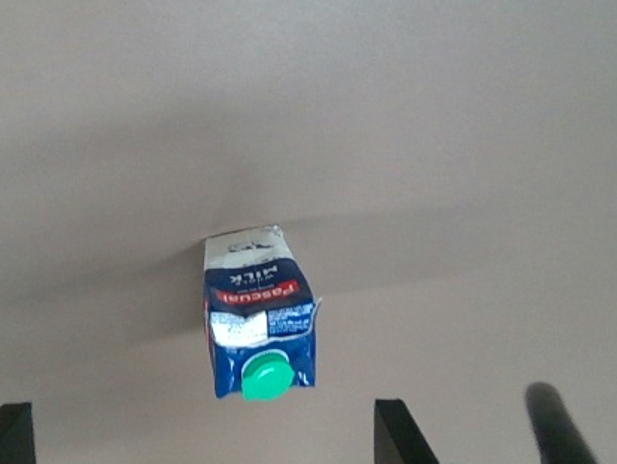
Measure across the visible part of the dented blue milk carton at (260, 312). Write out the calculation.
Physical size ≈ 7.0 cm
Endpoints: (204, 312), (315, 312)
Apparent size = 315 - 204 = 111 px
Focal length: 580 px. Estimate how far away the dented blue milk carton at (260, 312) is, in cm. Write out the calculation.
Distance from the camera = focal length × physical size / apparent size = 580 × 7.0 / 111 = 36.6 cm
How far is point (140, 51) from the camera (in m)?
0.51
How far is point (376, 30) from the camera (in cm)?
50.9
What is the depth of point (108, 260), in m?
0.55
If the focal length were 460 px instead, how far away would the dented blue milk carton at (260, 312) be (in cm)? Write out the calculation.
Distance from the camera = focal length × physical size / apparent size = 460 × 7.0 / 111 = 29.0 cm
